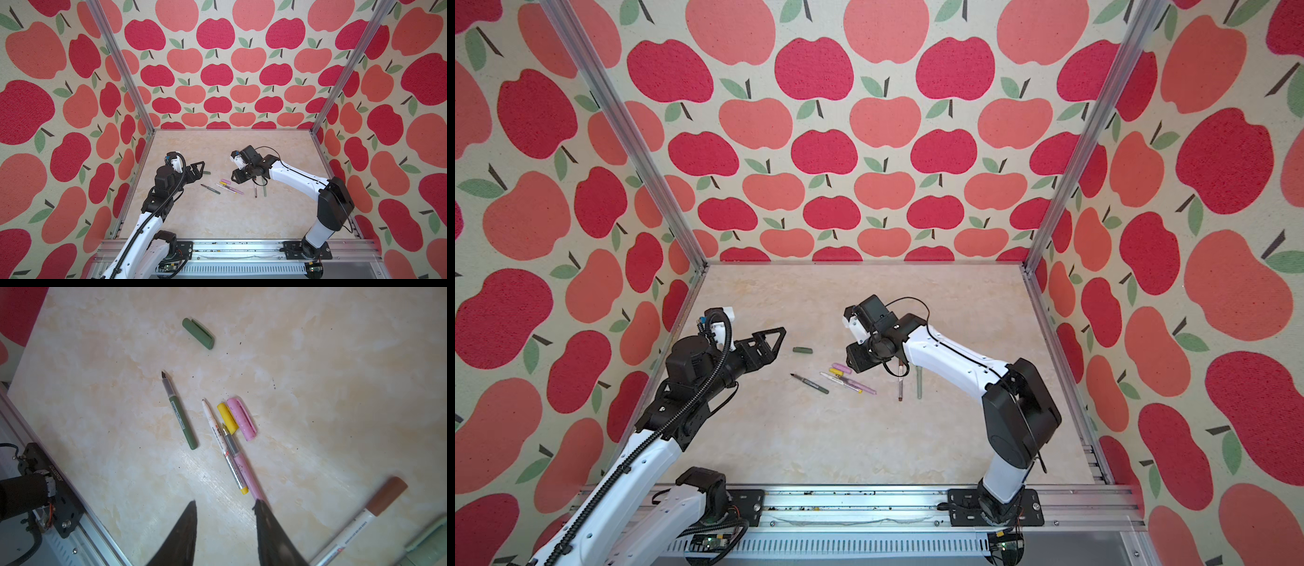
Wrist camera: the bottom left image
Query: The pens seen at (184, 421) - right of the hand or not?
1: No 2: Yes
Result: 1
